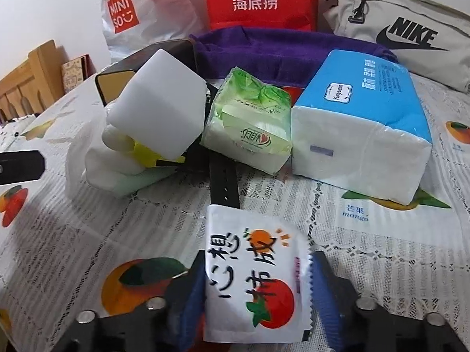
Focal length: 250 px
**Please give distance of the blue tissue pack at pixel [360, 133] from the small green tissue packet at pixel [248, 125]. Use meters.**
0.066m

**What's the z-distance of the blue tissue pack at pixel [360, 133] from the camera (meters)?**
0.129m

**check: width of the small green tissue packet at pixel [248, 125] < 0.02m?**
No

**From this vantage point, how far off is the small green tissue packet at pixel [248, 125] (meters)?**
0.143m

